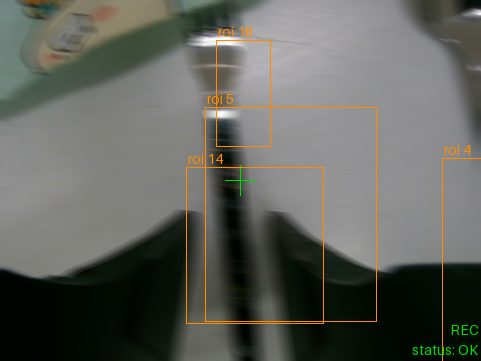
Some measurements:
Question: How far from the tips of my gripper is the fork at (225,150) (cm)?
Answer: 3.3 cm.

